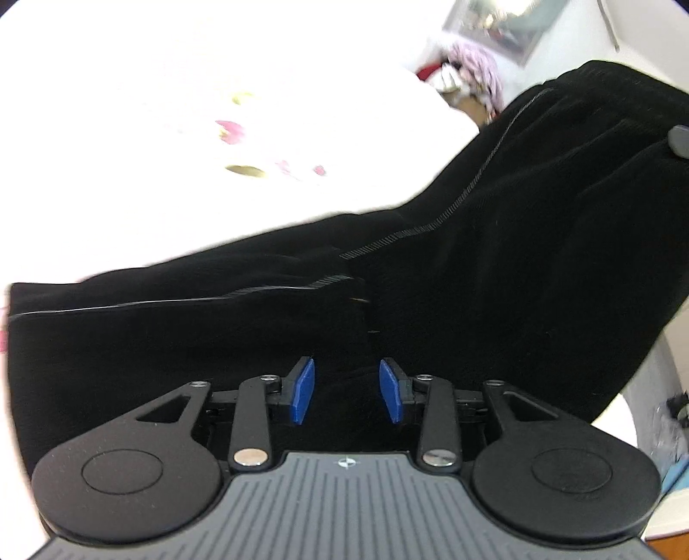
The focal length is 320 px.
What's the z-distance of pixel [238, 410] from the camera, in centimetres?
8.0 cm
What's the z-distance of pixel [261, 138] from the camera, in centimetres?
33.6 cm
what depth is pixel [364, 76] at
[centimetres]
47.9 cm
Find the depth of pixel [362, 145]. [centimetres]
37.7 cm
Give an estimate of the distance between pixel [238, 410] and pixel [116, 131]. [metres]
0.399 m
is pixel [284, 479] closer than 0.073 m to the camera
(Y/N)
Y
